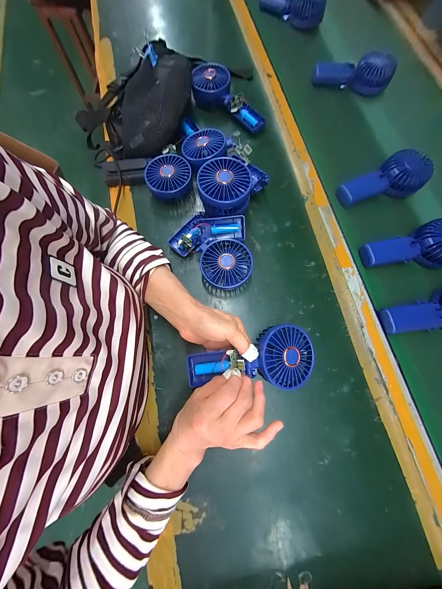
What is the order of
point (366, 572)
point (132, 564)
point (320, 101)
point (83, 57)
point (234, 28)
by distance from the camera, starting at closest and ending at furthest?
point (132, 564)
point (366, 572)
point (320, 101)
point (234, 28)
point (83, 57)

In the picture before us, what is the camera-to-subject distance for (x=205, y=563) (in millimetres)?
269

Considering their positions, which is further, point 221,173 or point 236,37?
point 236,37

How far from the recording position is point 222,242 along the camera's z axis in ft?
1.119

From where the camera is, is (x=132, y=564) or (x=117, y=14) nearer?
(x=132, y=564)

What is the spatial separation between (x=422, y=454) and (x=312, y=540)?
0.199m

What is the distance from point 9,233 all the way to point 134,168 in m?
0.331

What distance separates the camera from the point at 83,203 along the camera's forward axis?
24.5 centimetres

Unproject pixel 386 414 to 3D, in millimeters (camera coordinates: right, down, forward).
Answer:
(254, 185, 306)

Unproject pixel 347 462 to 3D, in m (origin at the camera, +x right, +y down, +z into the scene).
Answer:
(0.187, 0.248, 0.295)

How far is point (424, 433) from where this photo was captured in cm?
30.1

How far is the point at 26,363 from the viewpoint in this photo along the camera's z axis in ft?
0.493

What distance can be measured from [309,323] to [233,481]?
10.53 inches

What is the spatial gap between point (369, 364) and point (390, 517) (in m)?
0.207

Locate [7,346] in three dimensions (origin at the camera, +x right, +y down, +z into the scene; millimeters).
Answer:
(-151, 37, 141)

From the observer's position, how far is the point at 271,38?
2.092 feet

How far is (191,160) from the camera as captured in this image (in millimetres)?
381

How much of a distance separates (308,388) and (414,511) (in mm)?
207

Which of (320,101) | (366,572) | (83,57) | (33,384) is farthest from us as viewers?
(83,57)

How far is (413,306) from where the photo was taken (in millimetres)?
328

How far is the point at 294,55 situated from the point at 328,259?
74.1 centimetres

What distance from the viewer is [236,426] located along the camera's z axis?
21.7 centimetres
